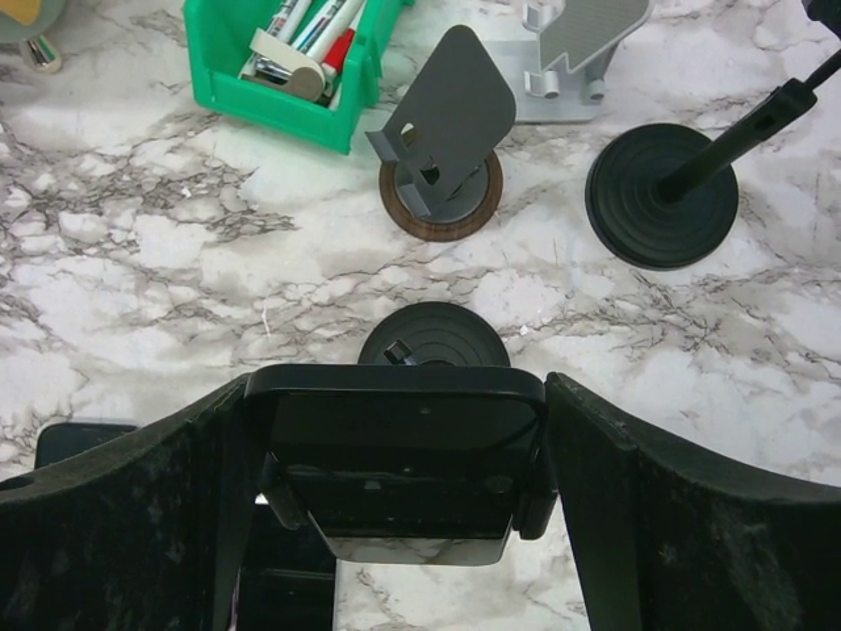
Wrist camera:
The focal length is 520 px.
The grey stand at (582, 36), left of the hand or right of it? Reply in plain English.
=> right
